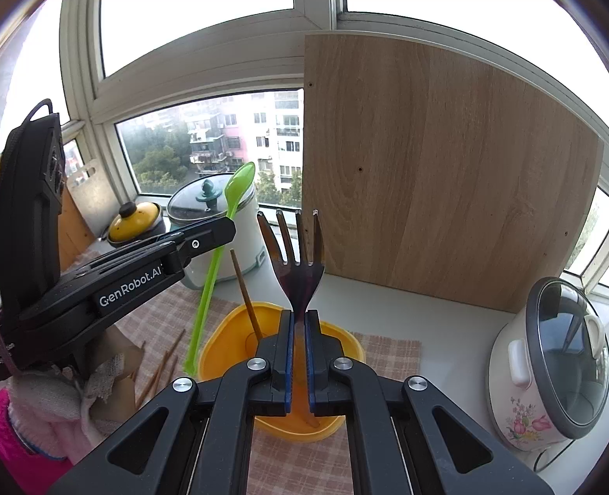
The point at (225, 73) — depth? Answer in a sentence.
The point at (225, 73) appears at a camera distance of 0.320 m.

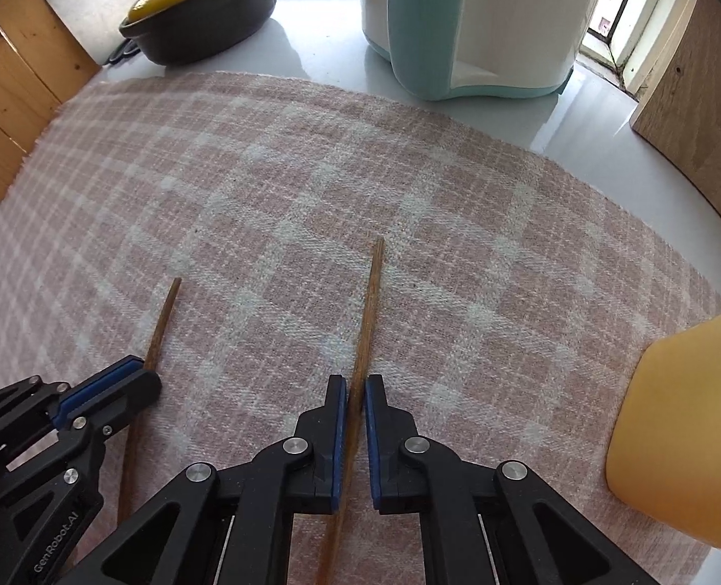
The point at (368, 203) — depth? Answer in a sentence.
The point at (368, 203) appears at a camera distance of 0.149 m.

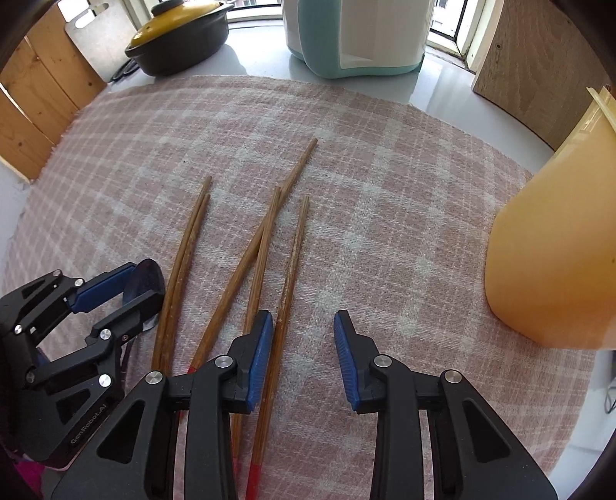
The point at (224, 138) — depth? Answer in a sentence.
The point at (224, 138) appears at a camera distance of 0.171 m.

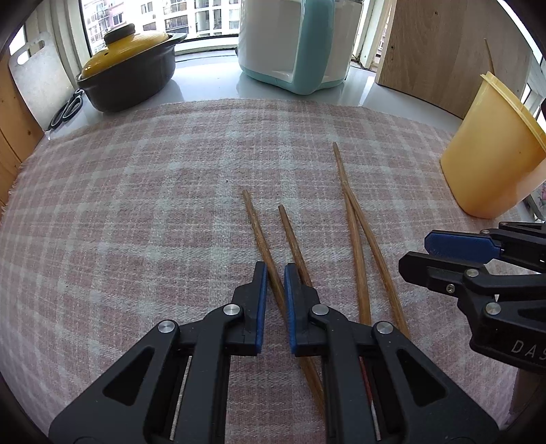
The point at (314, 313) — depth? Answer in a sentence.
The point at (314, 313) appears at a camera distance of 0.075 m.

